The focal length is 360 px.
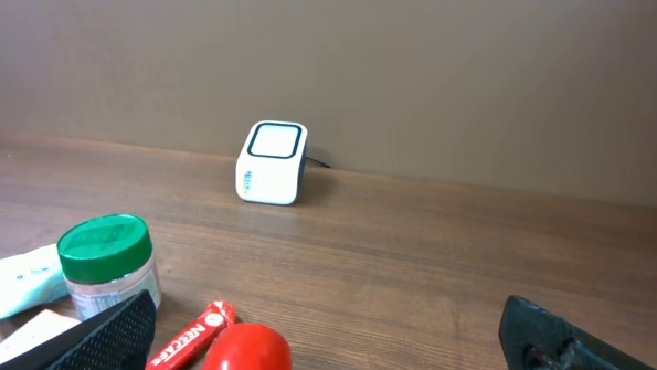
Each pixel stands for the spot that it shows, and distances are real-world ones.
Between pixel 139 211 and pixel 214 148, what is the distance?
0.220 metres

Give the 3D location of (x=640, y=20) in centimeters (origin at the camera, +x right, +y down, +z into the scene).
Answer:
(41.8, -22.0, 47.3)

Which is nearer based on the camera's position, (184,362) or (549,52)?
(184,362)

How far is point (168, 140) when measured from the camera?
68.4 cm

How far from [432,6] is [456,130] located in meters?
0.193

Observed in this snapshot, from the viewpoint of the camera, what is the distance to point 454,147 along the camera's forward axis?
0.594m

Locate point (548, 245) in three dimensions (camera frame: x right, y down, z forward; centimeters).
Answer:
(28.4, 7.9, 46.1)

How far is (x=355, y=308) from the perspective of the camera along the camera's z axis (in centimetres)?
34.7

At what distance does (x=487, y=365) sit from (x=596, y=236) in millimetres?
313

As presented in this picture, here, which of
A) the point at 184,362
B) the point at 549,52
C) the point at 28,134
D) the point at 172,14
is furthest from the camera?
the point at 28,134

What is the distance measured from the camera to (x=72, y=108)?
0.691m

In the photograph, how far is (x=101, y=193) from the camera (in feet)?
1.707

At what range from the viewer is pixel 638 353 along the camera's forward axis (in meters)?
0.317

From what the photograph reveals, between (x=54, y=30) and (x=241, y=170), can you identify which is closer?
(x=241, y=170)

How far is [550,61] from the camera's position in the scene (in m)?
0.513

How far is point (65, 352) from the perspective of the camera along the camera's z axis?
0.064 metres

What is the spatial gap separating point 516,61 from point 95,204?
0.636m

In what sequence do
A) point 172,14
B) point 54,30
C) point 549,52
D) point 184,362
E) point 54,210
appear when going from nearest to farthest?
1. point 184,362
2. point 54,210
3. point 549,52
4. point 172,14
5. point 54,30

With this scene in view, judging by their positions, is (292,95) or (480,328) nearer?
(480,328)

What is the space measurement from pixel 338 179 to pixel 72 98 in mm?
539

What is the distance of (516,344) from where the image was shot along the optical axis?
88 mm

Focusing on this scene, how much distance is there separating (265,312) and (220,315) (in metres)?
0.045

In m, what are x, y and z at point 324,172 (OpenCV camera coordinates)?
(-0.008, -0.021, 0.627)
